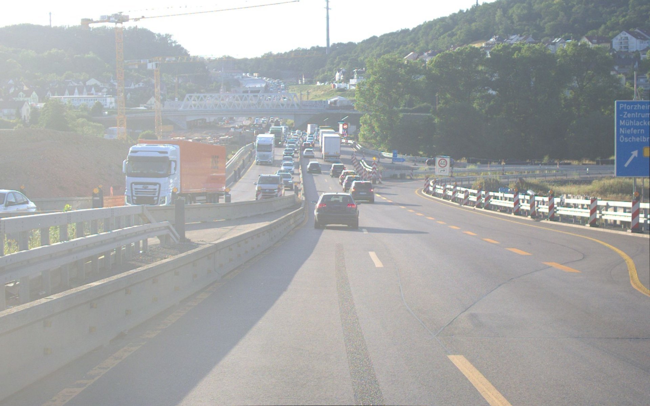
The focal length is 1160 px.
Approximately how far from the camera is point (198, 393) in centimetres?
891

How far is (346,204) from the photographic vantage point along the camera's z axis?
44122mm

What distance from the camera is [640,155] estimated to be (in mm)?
45524

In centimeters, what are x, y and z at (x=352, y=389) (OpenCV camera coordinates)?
(23, 151, 924)

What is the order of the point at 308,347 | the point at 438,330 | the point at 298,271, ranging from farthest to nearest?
the point at 298,271 → the point at 438,330 → the point at 308,347

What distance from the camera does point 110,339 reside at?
36.5 feet

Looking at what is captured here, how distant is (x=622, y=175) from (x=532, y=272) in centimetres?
2392

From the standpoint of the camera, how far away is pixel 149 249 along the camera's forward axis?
87.1ft

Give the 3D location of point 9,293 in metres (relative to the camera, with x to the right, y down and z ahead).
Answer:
(-3.92, 1.17, 14.54)

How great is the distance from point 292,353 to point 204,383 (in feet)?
6.22

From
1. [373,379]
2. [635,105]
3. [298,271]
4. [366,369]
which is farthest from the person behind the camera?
[635,105]

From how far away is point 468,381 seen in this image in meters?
9.72

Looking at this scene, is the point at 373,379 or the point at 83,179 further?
the point at 83,179

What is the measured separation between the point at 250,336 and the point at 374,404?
421 centimetres

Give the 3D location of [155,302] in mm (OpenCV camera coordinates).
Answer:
(-1927, 1194, 13373)

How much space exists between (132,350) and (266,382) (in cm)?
227

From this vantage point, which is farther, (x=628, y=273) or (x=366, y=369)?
(x=628, y=273)

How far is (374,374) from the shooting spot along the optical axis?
1006 cm

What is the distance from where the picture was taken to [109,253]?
763 inches

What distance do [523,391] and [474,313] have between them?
19.3 feet

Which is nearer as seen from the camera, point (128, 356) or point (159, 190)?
point (128, 356)

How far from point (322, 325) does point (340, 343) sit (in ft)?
5.07

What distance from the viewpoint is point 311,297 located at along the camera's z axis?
55.5 ft
